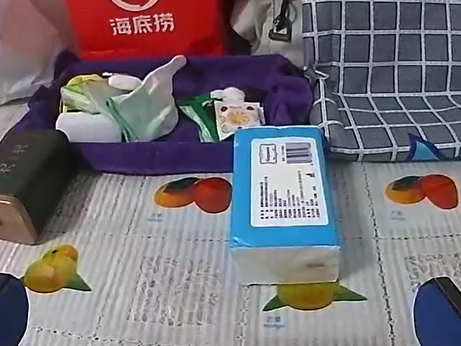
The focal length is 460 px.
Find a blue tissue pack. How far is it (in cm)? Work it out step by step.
Position in the image: (284, 236)
Edges: (230, 205), (333, 205)
Span in pixels = 333 - 230 = 103 px
True span ≈ 8.8 cm
Distance from the camera = focal length · true span / span in pixels = 460 · 8.8 / 103 = 39.3 cm
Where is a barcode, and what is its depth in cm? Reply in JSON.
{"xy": [296, 153], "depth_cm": 43.4}
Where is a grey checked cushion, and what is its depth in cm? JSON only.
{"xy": [395, 16], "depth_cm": 55.0}
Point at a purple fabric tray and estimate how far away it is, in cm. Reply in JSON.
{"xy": [182, 149], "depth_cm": 49.9}
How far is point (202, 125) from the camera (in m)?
0.566
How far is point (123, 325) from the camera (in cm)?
36.2
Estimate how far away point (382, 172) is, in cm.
48.4
